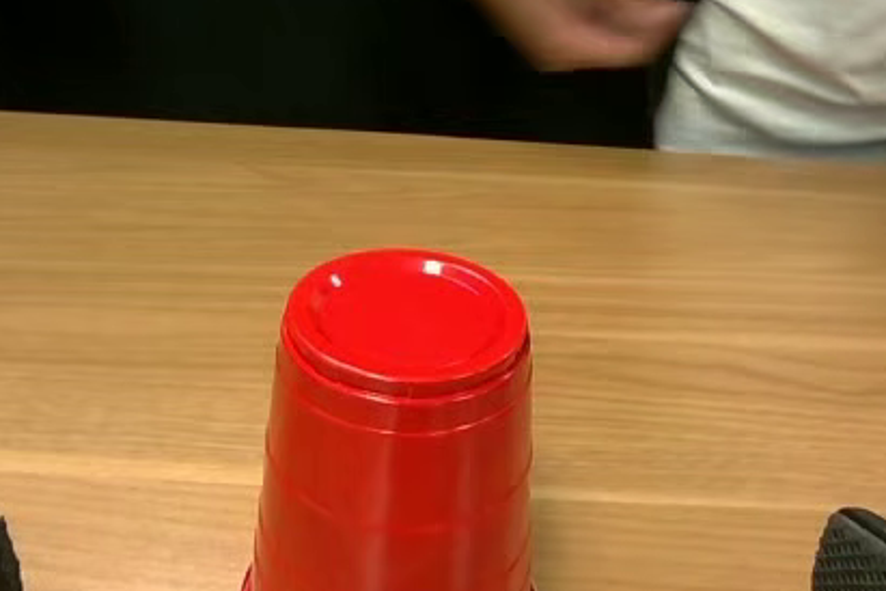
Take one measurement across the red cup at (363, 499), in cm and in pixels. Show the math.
Physical size ≈ 7.0 cm
Edge pixels: (261, 499), (527, 499)
Apparent size = 527 - 261 = 266 px
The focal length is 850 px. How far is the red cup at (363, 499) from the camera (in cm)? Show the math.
Depth = focal length * physical size / apparent size = 850 * 7.0 / 266 = 22.4 cm
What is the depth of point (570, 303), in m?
0.43
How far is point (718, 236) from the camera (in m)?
0.50
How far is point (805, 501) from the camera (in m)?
0.32
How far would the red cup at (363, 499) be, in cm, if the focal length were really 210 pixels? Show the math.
Depth = focal length * physical size / apparent size = 210 * 7.0 / 266 = 5.5 cm
